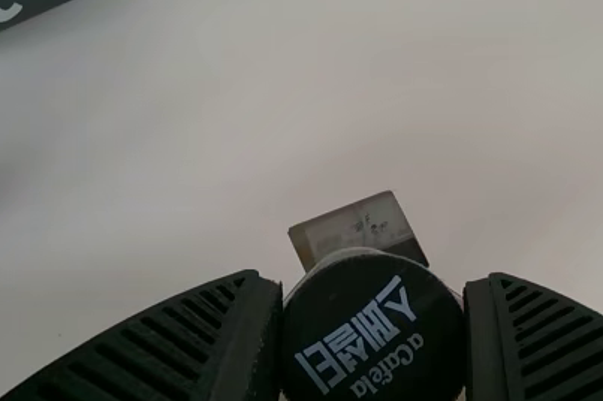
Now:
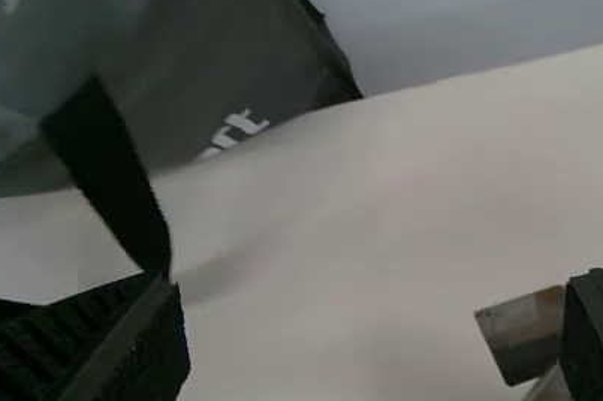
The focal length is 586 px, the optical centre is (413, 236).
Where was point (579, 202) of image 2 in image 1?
[414, 95]
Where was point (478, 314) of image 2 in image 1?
[292, 229]
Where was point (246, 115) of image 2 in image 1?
out of view
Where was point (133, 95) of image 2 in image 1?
out of view
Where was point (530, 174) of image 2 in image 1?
[358, 63]
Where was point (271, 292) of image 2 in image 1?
[37, 220]
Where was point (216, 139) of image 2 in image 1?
out of view
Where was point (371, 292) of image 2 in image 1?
[164, 212]
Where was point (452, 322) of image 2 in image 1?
[262, 241]
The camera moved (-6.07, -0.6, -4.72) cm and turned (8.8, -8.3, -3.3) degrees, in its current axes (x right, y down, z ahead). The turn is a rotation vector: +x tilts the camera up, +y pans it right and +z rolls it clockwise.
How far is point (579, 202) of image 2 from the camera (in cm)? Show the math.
Same point in image 1: (414, 95)
Lens distortion: small
With the camera's turn undone = (414, 95) rotated by (-8.8, 8.3, 3.3) degrees = (504, 189)
Shift in x = 504 − 579 = -75 px
Pixels from centre = 504 − 413 = 91 px
Depth = (focal length × move right − pixels from centre × move ahead) ÷ shift = (586 × (-6.07) − 91 × (-4.72)) ÷ (-75) = (-3557.02 − (-429.52)) ÷ (-75) = -3127.5 ÷ (-75) = 41.7 cm
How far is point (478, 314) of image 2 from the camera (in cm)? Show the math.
Same point in image 1: (292, 229)
Lens distortion: small
With the camera's turn undone = (292, 229) rotated by (-8.8, 8.3, 3.3) degrees = (376, 314)
Shift in x = 376 − 478 = -102 px
Pixels from centre = 376 − 413 = -37 px
Depth = (focal length × move right − pixels from centre × move ahead) ÷ shift = (586 × (-6.07) − (-37) × (-4.72)) ÷ (-102) = (-3557.02 − 174.64) ÷ (-102) = -3731.66 ÷ (-102) = 36.6 cm
